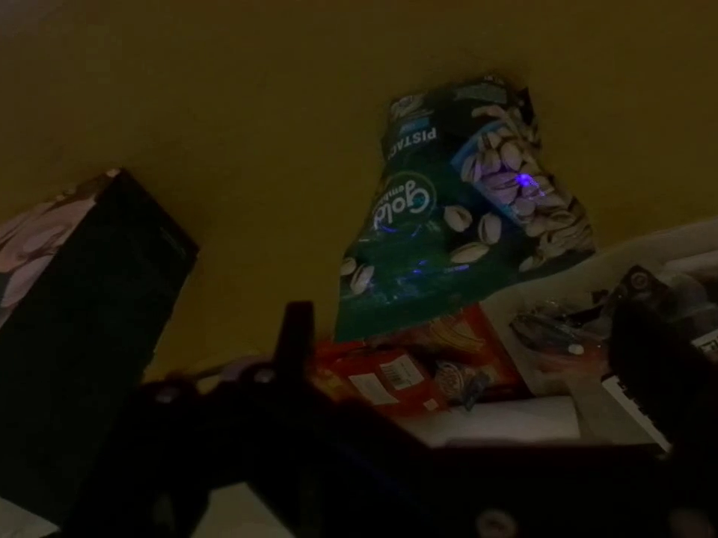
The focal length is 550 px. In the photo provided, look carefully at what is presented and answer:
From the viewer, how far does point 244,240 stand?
0.523m

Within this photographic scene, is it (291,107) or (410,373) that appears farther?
(410,373)

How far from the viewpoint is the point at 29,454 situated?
0.334m

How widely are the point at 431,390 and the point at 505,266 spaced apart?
1.053ft

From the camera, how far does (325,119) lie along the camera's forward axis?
1.398 feet

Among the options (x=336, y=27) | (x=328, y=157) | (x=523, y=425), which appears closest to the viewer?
(x=336, y=27)

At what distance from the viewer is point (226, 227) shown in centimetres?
51.3

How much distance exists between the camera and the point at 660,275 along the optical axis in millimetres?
470

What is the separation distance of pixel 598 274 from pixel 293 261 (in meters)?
0.283

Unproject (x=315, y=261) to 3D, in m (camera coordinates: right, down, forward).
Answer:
(-0.042, -0.008, 0.533)

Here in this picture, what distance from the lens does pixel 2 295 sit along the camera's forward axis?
383 millimetres

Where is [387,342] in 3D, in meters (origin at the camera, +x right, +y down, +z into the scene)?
(0.029, 0.077, 0.572)

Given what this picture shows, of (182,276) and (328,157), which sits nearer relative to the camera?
(328,157)

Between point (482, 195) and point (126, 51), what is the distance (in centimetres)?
28.2

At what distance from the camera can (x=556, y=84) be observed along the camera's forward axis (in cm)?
39.1

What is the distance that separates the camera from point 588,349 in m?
0.485

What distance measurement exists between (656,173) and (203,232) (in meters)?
0.395
